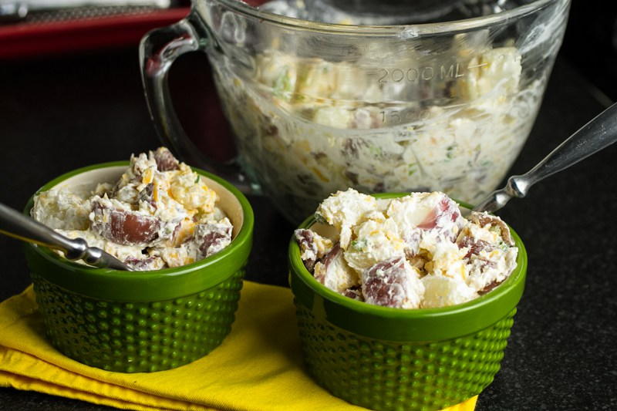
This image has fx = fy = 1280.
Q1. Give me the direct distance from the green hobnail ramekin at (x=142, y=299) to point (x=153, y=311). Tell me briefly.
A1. Around 9 millimeters.

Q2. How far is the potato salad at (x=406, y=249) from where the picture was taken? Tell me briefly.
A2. I'd estimate 551 millimeters.

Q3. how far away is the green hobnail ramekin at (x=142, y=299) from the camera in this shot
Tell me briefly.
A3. Roughly 553 millimeters from the viewpoint.

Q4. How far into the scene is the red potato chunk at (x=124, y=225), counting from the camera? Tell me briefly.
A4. Roughly 563 millimeters from the viewpoint.

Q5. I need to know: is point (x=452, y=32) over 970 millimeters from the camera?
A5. No.

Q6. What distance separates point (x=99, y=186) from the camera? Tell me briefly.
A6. Point (x=99, y=186) sits about 607 millimeters away.

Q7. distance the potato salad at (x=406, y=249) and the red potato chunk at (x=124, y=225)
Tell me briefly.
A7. Just about 124 millimeters.

